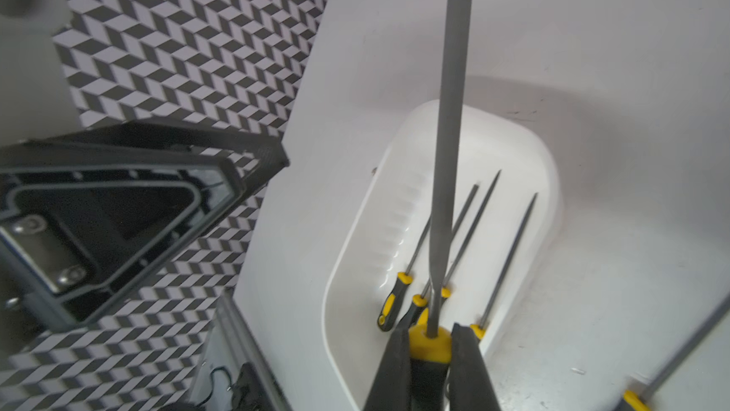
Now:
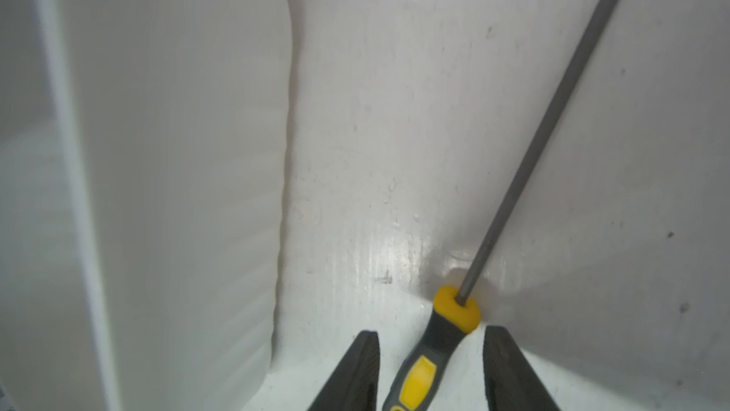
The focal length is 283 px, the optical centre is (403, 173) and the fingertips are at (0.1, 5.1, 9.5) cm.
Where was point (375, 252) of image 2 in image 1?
[576, 353]
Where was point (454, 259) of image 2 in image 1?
[636, 376]
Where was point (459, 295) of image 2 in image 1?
[642, 398]
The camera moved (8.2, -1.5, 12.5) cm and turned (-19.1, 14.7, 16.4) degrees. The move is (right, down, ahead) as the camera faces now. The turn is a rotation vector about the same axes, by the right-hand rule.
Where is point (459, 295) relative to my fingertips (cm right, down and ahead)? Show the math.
Same point in image 1: (642, 398)
Lens distortion: small, but non-square pixels can throw off triangulation
Depth by eye: about 9.8 cm
Right of the camera: about 1.9 cm
Down from the camera: about 3.9 cm
From the fingertips = (right, down, depth) - fingertips = (1.9, 3.9, 9.8) - (0.1, 5.1, 9.5) = (1.8, -1.2, 0.3) cm
Would the fingertips close on that exact spot? maybe
